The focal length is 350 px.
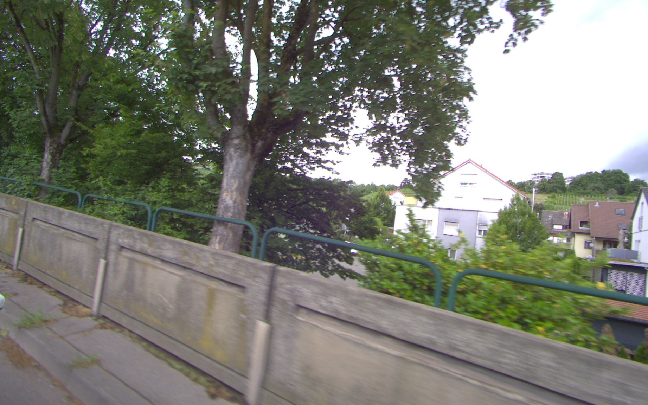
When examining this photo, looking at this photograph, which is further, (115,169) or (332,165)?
(115,169)

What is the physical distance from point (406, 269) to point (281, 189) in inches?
197

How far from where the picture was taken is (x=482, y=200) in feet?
121

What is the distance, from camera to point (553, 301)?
437cm

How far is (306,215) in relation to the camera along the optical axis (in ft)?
31.8

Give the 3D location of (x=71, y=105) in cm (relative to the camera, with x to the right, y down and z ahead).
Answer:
(-758, -281, 1065)

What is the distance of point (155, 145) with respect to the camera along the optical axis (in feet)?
30.7

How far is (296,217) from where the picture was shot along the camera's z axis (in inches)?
415

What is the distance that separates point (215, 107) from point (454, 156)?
696 cm

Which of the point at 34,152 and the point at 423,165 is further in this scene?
the point at 34,152

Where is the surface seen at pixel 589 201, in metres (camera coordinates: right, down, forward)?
(47.68, -0.13, 61.37)

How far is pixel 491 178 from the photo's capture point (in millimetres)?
36753

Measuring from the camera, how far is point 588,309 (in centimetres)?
388

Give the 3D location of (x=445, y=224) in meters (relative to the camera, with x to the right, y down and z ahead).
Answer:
(13.46, 2.36, 38.20)

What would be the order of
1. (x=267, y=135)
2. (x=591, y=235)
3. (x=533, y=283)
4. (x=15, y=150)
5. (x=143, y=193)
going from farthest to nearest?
1. (x=591, y=235)
2. (x=15, y=150)
3. (x=143, y=193)
4. (x=267, y=135)
5. (x=533, y=283)

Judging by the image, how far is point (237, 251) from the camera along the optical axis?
6.63 meters

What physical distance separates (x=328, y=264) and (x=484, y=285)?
574 centimetres

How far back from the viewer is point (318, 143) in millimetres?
11085

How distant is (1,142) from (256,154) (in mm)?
12761

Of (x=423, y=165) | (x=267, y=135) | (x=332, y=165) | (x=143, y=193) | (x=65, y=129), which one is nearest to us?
(x=423, y=165)

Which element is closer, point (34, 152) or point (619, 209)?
point (34, 152)

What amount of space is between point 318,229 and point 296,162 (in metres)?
2.19

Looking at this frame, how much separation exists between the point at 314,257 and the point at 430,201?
15.4 feet
